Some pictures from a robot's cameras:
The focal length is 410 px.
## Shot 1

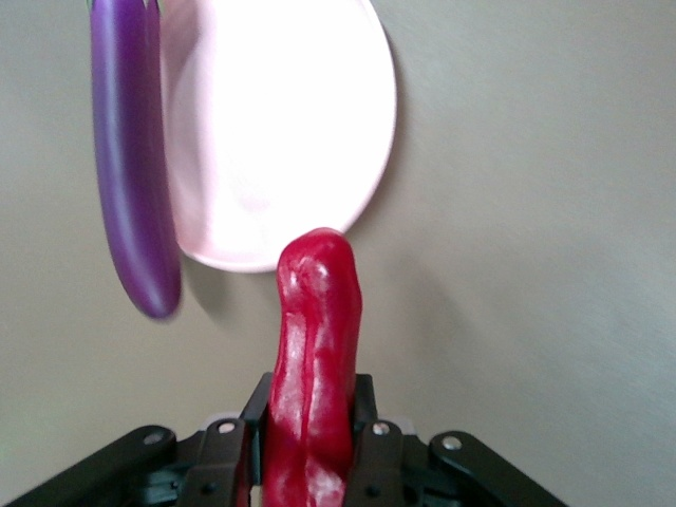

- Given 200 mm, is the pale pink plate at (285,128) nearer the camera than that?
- Nope
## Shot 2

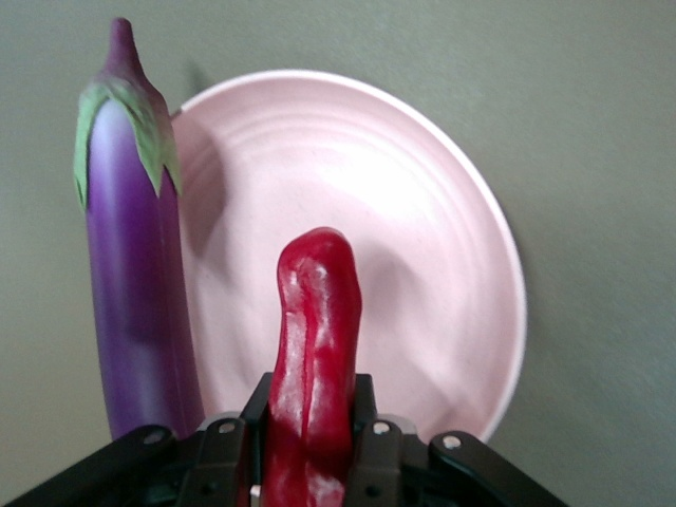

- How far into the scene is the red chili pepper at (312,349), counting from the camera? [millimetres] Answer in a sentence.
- The camera is 125 mm from the red chili pepper at (312,349).
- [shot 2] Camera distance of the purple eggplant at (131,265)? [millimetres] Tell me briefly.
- Approximately 162 mm.
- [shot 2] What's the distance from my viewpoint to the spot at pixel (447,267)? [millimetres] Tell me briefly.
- It's roughly 174 mm from the lens.
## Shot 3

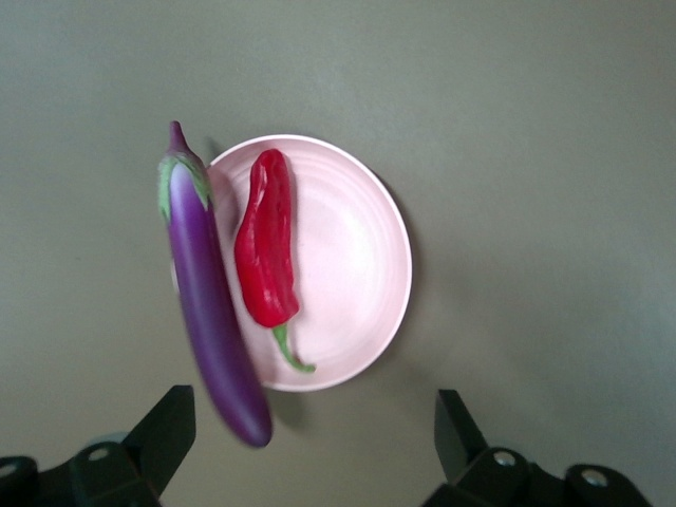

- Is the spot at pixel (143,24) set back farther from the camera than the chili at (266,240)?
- Yep
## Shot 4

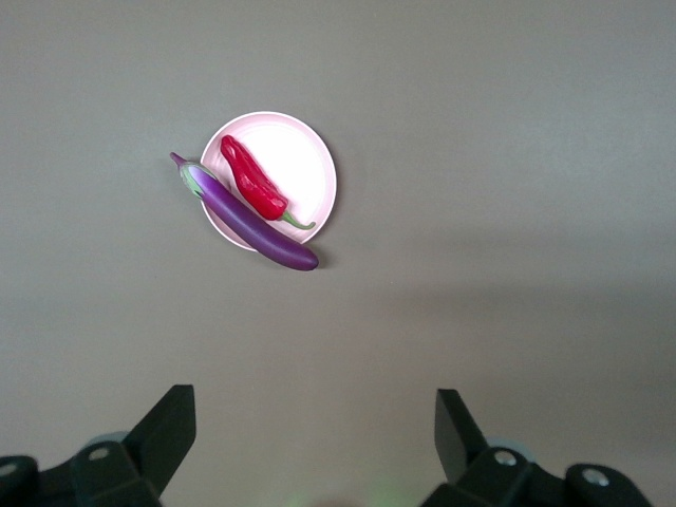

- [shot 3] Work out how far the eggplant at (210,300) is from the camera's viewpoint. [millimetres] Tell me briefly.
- Approximately 299 mm.
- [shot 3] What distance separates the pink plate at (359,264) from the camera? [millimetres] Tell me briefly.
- Roughly 320 mm.
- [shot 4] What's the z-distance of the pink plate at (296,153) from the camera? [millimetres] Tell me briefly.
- 591 mm.
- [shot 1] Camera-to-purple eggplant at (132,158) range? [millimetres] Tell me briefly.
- About 236 mm from the camera.
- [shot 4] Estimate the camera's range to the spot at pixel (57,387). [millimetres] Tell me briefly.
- 669 mm, roughly.
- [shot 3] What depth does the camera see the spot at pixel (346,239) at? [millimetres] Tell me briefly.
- Somewhere near 320 mm.
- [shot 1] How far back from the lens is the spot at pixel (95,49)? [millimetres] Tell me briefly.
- I'd say 225 mm.
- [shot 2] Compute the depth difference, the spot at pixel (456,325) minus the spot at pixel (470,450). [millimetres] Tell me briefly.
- About 69 mm.
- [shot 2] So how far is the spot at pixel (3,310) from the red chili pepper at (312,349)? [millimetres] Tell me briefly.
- About 276 mm.
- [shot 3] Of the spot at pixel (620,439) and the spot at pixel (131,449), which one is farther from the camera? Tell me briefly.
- the spot at pixel (620,439)
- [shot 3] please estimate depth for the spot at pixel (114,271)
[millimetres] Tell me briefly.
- I'd estimate 393 mm.
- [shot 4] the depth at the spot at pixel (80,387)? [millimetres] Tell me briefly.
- The spot at pixel (80,387) sits about 668 mm away.
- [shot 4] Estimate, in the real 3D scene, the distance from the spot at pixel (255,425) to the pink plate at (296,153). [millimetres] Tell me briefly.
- approx 439 mm
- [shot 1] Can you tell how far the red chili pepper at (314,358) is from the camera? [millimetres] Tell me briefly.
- Somewhere near 126 mm.
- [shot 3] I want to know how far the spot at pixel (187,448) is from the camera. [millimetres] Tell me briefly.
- Its depth is about 146 mm.
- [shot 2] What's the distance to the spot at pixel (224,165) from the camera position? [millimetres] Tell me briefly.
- The depth is 198 mm.
